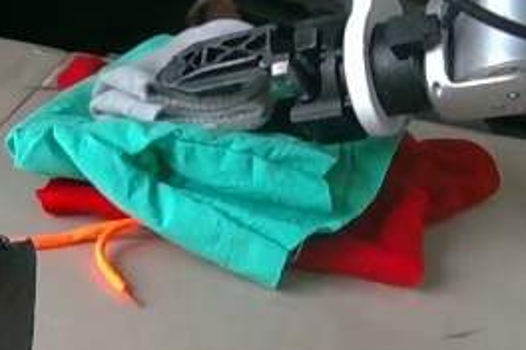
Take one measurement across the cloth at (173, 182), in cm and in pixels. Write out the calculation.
True size ≈ 17.7 cm
Edge pixels: (10, 152), (357, 216)
Size in pixels = √((357 - 10)² + (216 - 152)²) = 353 px
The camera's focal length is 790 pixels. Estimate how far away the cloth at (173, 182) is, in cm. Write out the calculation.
Depth = focal length × true size / size in pixels = 790 × 17.7 / 353 = 39.6 cm
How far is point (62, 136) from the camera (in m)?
0.381
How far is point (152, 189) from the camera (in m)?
0.371
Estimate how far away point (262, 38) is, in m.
0.400
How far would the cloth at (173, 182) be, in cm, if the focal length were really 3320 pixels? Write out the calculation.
Depth = focal length × true size / size in pixels = 3320 × 17.7 / 353 = 166.5 cm
